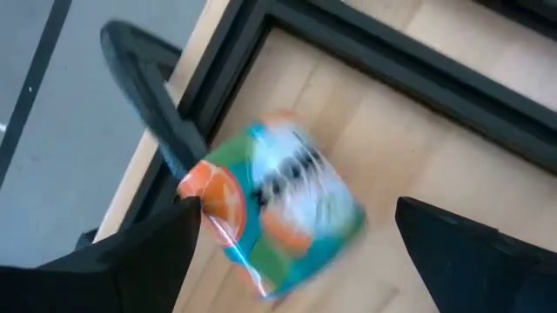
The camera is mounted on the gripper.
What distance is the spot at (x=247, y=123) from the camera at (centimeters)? 17.4cm.
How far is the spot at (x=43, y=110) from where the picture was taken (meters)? 1.226m.
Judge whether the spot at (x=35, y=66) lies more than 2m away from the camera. No.
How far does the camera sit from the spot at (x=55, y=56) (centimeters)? 119.4cm.
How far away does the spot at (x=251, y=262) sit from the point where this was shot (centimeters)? 10.9cm.
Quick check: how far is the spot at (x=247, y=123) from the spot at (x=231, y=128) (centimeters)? 1.1cm.
